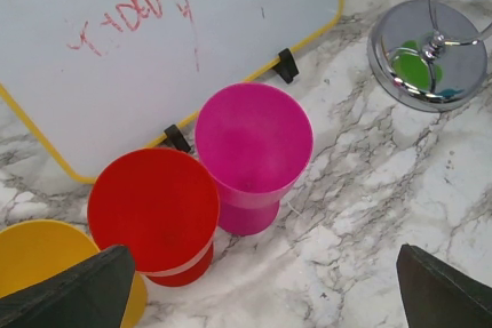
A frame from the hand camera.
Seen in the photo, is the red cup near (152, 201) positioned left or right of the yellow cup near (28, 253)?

right

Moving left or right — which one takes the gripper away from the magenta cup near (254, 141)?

right

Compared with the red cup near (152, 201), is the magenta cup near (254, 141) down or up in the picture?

up

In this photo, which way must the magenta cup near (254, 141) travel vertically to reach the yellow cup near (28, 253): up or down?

down

